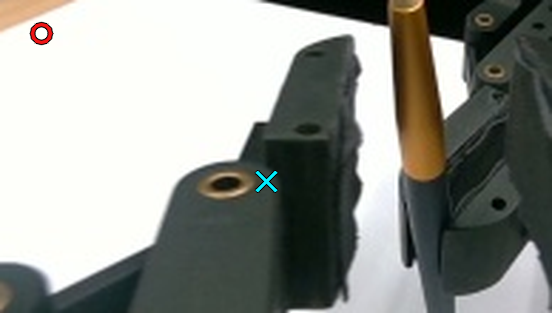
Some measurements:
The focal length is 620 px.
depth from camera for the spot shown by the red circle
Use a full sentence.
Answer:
The estimated depth of the spot shown by the red circle from the camera is 0.527 meters.
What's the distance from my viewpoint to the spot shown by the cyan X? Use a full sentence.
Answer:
The spot shown by the cyan X has a depth from the camera of 0.077 meters.
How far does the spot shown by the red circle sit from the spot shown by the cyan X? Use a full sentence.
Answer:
The 3D distance between the spot shown by the cyan X and the spot shown by the red circle comes to 0.496 meters.
